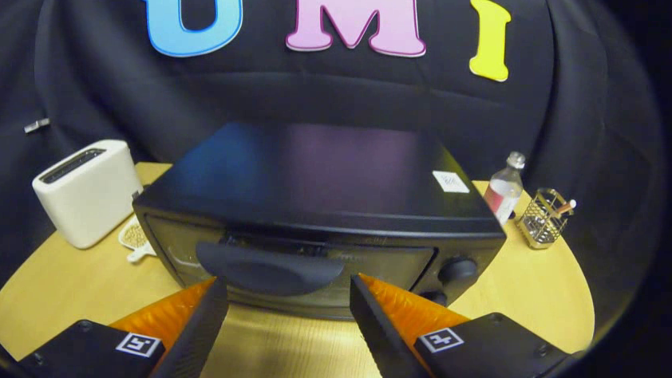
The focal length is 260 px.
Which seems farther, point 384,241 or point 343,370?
point 343,370

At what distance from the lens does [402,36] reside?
0.593 m

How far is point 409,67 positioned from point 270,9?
422 millimetres

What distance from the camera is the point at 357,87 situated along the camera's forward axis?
672 mm

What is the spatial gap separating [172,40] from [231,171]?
2.121 ft

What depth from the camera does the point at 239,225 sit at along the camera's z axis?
0.580 feet

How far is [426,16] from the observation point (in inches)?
21.97

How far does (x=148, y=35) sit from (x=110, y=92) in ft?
0.814

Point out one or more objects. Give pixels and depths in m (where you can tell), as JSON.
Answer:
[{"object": "round wooden table", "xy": [286, 368], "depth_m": 0.225}, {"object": "small white plate", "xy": [136, 235], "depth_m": 0.361}, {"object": "wire holder", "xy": [545, 218]}, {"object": "clear bottle", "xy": [504, 188]}, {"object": "black toaster oven", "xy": [318, 199], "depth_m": 0.206}, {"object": "white slot toaster", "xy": [88, 191], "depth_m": 0.310}]

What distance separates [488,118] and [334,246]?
840 millimetres

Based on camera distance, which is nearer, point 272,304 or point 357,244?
point 357,244

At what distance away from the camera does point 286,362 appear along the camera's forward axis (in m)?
0.231

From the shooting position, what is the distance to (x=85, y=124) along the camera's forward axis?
0.559 metres

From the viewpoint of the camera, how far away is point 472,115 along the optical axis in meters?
0.743

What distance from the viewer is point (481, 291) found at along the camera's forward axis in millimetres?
326

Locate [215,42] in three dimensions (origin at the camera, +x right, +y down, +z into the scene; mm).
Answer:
(-310, -463, 551)

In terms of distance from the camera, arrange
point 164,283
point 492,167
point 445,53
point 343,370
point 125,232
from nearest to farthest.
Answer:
point 343,370 → point 164,283 → point 125,232 → point 445,53 → point 492,167

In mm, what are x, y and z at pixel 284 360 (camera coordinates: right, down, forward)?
(-46, 226, 234)
